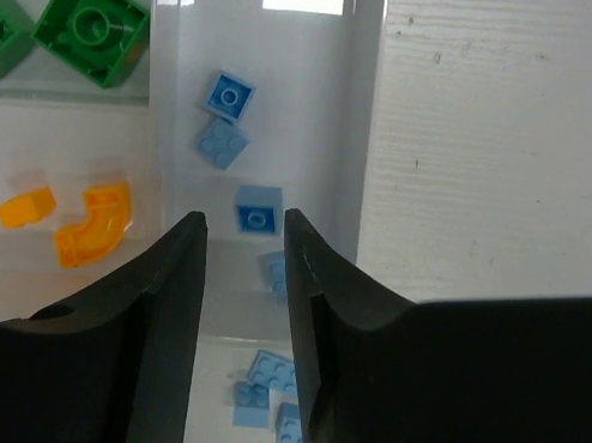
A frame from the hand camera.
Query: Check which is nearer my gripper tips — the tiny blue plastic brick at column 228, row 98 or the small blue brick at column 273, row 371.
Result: That's the tiny blue plastic brick.
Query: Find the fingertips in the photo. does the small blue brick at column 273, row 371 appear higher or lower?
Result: The small blue brick at column 273, row 371 is lower in the photo.
